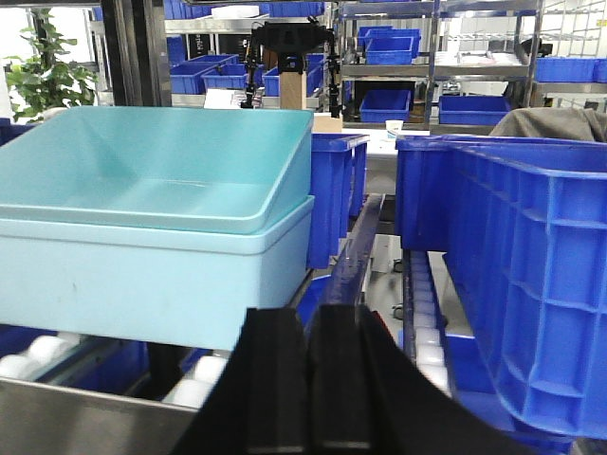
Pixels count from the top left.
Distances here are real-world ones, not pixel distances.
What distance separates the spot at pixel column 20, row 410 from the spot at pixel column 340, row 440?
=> 30.6 cm
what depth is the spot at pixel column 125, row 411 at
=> 28.5 cm
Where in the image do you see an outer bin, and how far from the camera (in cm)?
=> column 142, row 276, 38.0 cm
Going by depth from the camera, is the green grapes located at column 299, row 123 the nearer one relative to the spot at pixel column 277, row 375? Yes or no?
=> not in the image
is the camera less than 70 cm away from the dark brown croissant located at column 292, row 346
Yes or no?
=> not visible
